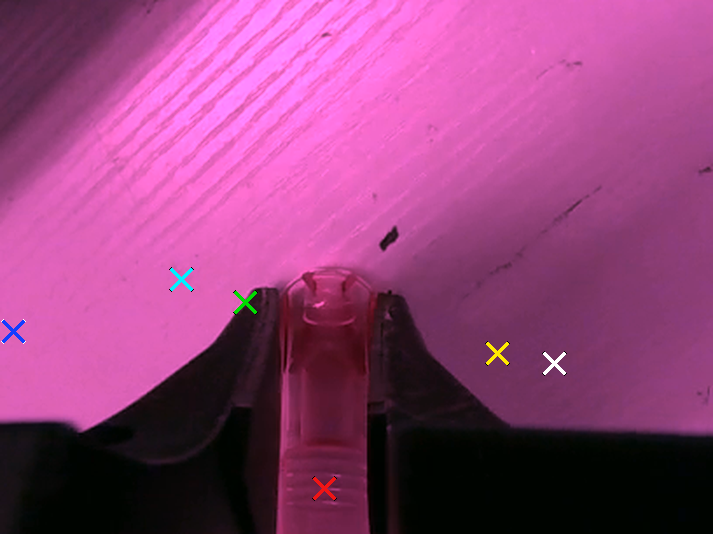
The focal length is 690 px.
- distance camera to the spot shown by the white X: 0.153 metres
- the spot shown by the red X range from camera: 0.146 metres
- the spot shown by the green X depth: 0.140 metres
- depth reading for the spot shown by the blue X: 0.160 metres
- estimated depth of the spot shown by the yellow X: 0.153 metres
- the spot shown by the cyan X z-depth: 0.155 metres
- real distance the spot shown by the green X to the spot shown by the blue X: 0.062 metres
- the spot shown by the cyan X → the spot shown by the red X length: 0.055 metres
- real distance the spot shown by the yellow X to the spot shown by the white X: 0.013 metres
